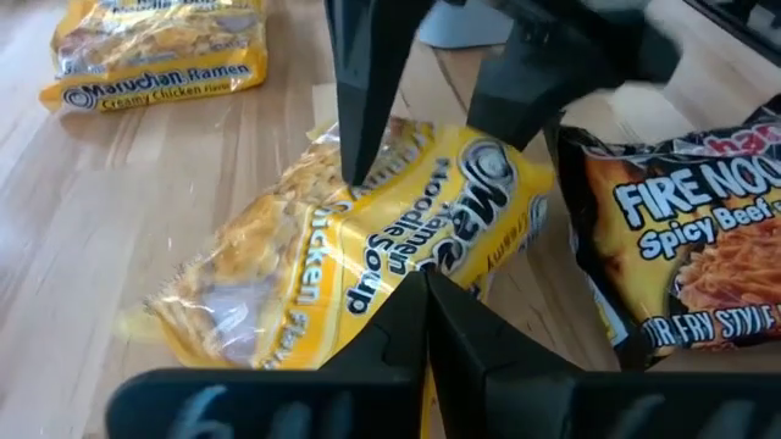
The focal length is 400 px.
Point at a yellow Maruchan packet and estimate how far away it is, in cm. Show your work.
Pixel: (144, 53)
Edges: (53, 55), (266, 55)
Apparent size = 266 − 53 = 213 px
True size ≈ 12.4 cm
Distance = focal length × true size ÷ apparent size = 400 × 12.4 ÷ 213 = 23.3 cm
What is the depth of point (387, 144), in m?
0.15
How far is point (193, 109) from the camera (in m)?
0.25
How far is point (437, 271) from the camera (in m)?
0.11
